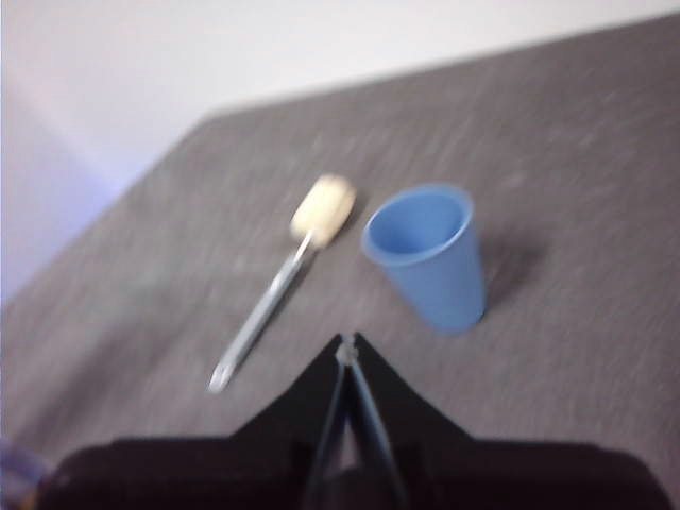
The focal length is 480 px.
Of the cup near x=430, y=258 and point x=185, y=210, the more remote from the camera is point x=185, y=210.
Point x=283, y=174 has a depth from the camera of 72.0cm.
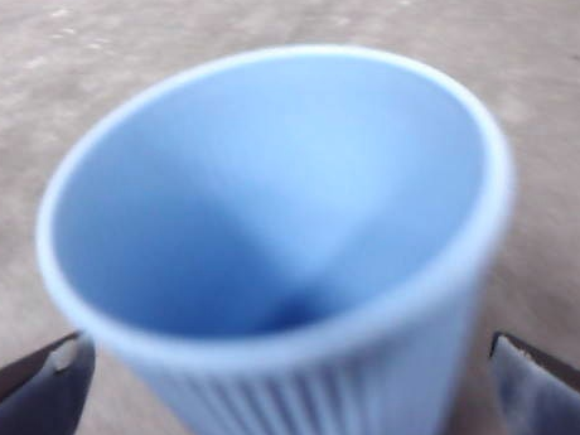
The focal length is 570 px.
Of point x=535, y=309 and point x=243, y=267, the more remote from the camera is point x=535, y=309.
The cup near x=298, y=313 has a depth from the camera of 15.7cm.
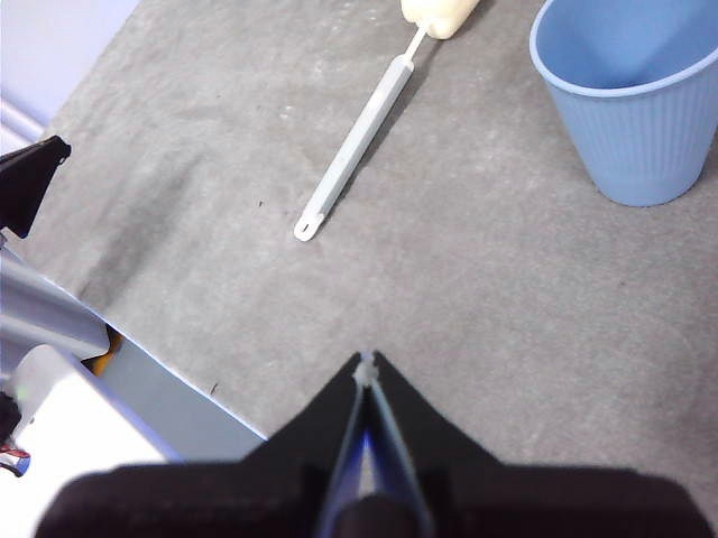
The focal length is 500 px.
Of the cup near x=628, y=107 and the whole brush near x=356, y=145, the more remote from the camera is the whole brush.
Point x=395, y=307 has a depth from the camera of 32.4cm.
